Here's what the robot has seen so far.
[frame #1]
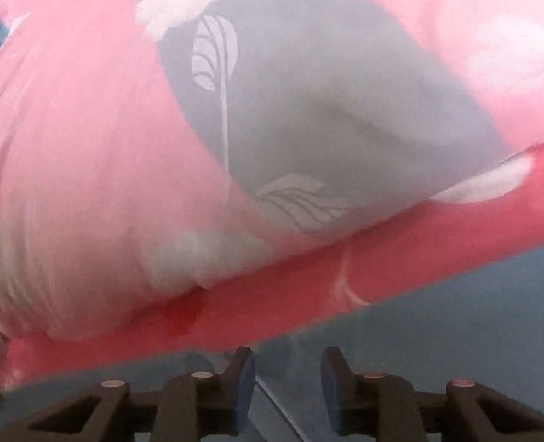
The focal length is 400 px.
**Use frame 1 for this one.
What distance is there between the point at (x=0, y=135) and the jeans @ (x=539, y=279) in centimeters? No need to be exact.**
That's roughly 41 cm.

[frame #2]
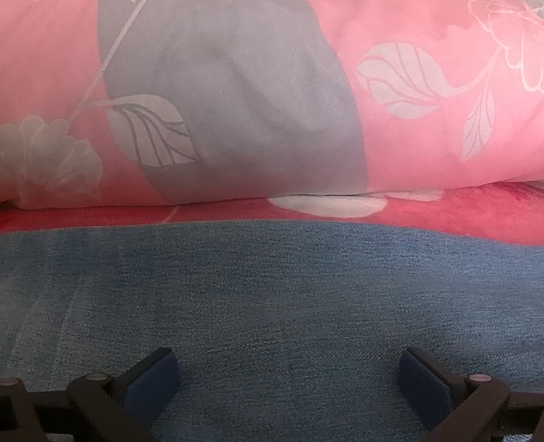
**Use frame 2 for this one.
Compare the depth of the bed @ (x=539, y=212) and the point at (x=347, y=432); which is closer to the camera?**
The closer one is the point at (x=347, y=432).

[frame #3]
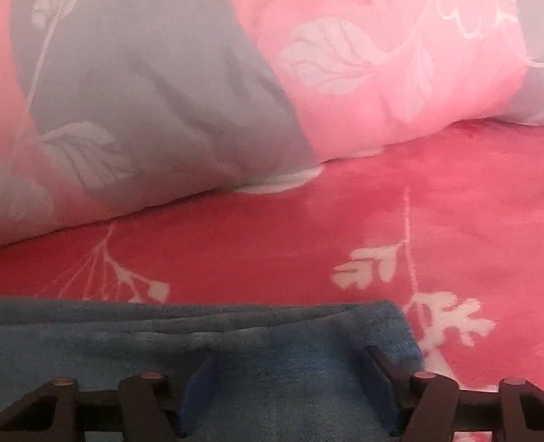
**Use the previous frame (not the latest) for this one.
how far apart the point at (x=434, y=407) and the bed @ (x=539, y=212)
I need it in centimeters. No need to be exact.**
roughly 33 cm

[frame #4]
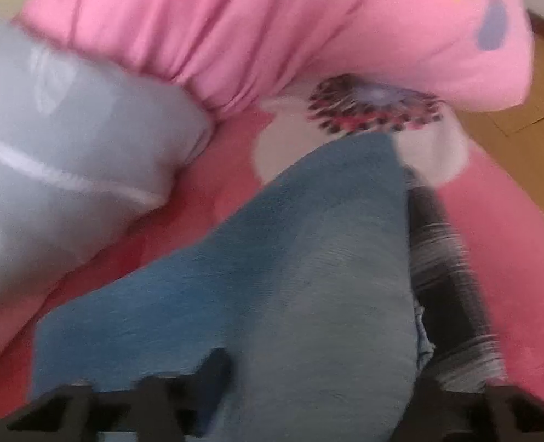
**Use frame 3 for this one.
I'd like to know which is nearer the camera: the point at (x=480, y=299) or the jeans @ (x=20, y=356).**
The jeans @ (x=20, y=356), it seems.

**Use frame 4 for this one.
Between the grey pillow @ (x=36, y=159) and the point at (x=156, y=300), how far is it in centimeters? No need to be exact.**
Somewhere around 14 cm.

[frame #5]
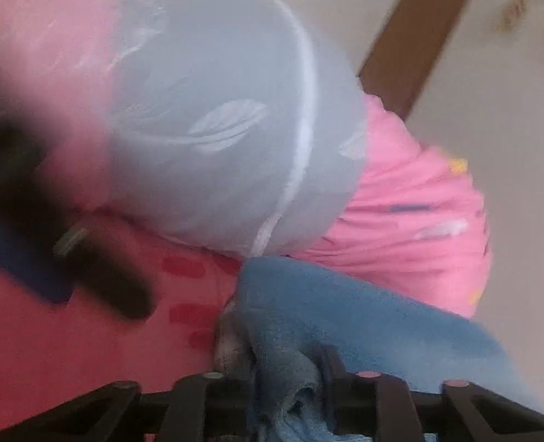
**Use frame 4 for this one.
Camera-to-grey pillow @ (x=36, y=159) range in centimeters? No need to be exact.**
It's 23 cm away.

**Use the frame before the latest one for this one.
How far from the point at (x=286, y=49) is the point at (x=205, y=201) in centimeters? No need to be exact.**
Around 14 cm.

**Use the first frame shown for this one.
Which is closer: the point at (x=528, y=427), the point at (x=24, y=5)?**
Closer: the point at (x=528, y=427)

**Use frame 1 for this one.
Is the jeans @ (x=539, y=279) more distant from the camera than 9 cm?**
yes

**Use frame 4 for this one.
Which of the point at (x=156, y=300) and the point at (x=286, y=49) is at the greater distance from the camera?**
The point at (x=286, y=49) is farther.

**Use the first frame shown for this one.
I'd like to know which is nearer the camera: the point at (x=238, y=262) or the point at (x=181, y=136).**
That's the point at (x=181, y=136).

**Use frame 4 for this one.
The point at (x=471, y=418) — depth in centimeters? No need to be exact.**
Roughly 7 cm.

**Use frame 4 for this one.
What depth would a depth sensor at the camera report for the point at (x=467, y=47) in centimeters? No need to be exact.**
The camera is 25 cm from the point at (x=467, y=47).

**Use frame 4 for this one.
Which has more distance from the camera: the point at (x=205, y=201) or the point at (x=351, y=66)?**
The point at (x=205, y=201).

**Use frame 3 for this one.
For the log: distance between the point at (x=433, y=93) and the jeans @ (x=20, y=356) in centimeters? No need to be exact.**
30 cm

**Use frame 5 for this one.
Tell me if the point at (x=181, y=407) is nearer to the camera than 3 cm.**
no

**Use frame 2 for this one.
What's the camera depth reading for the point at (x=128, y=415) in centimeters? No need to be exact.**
Roughly 7 cm from the viewpoint.

